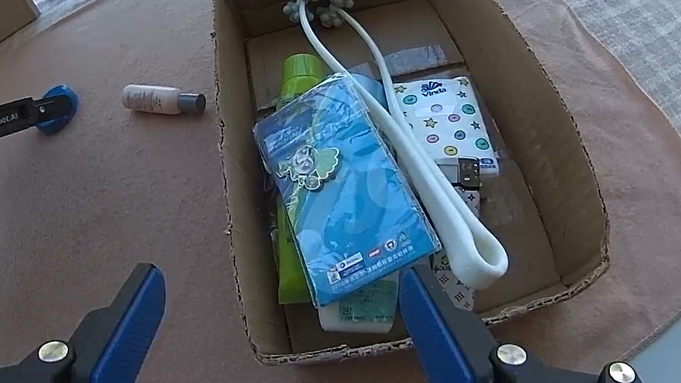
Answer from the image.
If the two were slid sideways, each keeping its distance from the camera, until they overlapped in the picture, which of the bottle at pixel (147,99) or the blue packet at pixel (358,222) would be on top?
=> The blue packet.
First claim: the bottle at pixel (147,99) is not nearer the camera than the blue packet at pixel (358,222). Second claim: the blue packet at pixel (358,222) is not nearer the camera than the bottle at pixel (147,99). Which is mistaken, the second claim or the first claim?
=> The second claim.
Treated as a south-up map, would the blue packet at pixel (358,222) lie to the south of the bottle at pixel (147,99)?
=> No.
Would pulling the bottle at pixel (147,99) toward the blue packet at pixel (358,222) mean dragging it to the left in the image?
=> No.
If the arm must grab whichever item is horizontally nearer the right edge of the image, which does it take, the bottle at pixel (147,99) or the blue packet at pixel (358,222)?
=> The blue packet.
